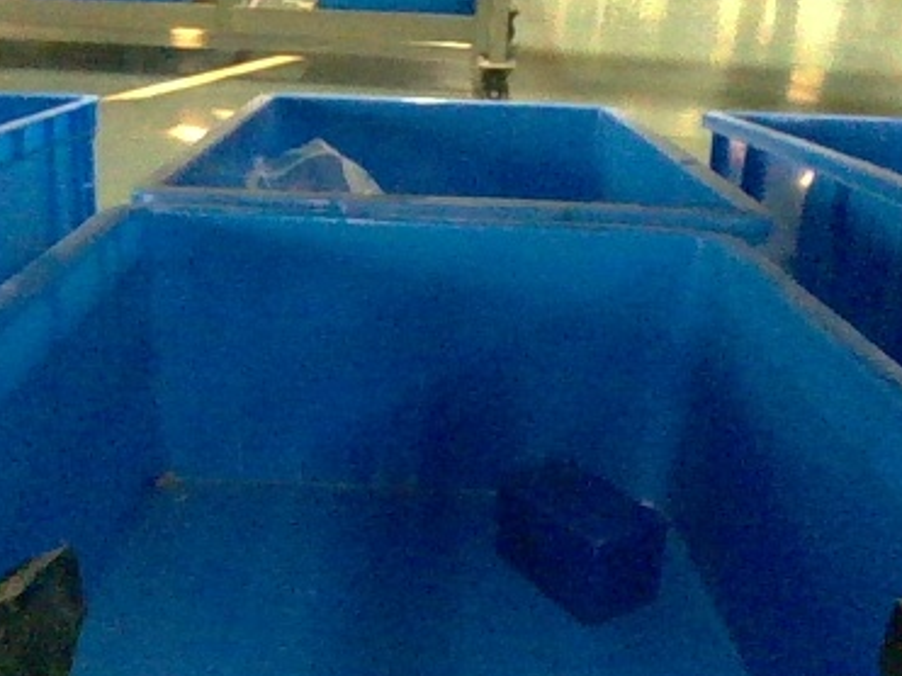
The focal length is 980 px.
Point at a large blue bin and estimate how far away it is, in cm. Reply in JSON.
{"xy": [538, 161], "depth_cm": 96.1}
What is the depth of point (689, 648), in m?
0.435
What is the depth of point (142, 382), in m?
0.514
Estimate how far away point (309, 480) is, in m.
0.556
